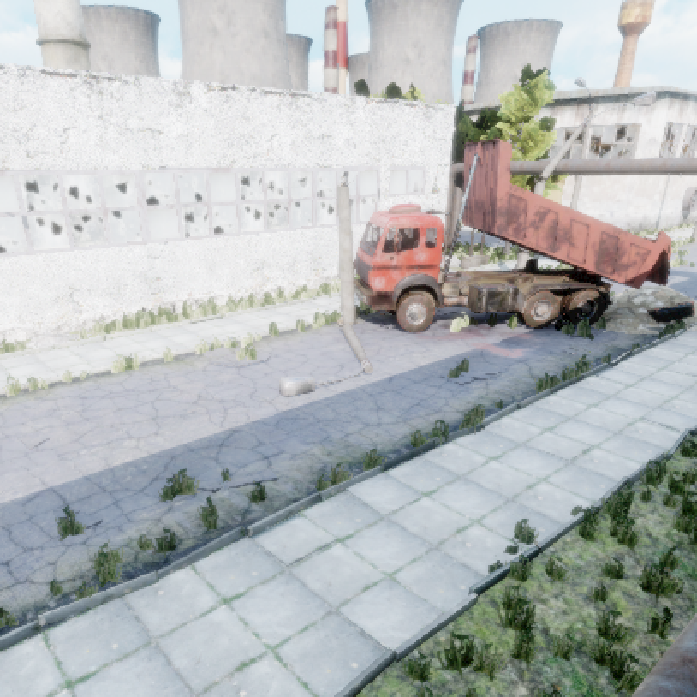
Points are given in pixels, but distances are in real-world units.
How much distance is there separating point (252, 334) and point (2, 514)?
32.3ft

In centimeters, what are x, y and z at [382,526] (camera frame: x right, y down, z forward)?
(53, 283, 841)

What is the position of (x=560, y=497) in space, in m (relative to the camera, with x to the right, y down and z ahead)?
(3.59, 2.59, 9.41)

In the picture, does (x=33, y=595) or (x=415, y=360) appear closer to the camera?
(x=33, y=595)

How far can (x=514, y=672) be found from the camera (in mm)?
5885

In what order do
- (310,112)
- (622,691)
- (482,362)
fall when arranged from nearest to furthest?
(622,691)
(482,362)
(310,112)

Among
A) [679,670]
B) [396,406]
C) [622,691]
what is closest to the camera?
[679,670]

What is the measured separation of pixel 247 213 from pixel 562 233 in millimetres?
19394

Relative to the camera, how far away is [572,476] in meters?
10.1

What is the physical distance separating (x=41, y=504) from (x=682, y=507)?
34.2 feet

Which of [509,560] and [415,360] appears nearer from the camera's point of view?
[509,560]

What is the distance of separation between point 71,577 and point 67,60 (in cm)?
3591

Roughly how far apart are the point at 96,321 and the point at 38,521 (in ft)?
38.5

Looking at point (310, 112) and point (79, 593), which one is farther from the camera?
point (310, 112)

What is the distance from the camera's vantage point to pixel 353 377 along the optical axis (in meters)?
14.8

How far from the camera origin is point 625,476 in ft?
32.4

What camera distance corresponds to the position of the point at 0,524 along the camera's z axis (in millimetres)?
8036

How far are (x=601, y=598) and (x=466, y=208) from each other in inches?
629

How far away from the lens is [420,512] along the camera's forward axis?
28.9 feet

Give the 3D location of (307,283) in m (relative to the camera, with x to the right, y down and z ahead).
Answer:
(-1.97, -2.84, 25.71)

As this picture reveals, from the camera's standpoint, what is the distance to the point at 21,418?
11.8m

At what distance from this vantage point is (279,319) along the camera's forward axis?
20698 millimetres

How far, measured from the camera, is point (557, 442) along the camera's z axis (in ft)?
37.3
